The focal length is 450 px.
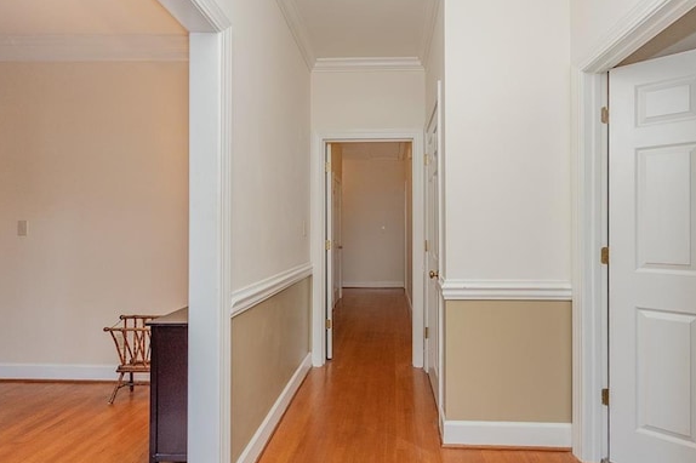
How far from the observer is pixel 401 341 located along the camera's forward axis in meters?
4.78

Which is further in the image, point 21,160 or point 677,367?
point 21,160

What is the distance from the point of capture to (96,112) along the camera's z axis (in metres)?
3.44

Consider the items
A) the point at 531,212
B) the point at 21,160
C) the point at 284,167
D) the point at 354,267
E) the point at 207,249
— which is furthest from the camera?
the point at 354,267

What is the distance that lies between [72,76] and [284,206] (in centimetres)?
202

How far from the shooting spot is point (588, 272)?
88.6 inches

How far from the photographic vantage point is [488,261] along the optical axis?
7.88ft

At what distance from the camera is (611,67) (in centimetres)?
218

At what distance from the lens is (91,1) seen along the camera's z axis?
9.16 ft

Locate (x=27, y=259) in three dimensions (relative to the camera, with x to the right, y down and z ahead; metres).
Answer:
(-2.46, 0.22, 3.46)

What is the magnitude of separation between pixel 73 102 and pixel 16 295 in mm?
1538

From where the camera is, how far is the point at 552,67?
7.86 ft

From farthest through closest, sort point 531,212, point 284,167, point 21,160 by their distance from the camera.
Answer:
point 21,160 > point 284,167 > point 531,212

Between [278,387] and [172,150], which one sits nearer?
[278,387]

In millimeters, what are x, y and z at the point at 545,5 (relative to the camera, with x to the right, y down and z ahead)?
(1039, -1193, 2414)

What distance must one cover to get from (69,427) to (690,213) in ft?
11.1

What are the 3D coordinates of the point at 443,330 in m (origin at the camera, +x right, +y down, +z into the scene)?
(0.53, 0.56, 2.54)

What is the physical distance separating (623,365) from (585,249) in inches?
22.7

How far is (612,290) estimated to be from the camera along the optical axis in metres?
2.21

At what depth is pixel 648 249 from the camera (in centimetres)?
208

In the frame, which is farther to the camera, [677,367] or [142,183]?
[142,183]

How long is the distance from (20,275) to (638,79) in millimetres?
4222

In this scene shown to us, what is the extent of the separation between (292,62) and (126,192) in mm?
1587
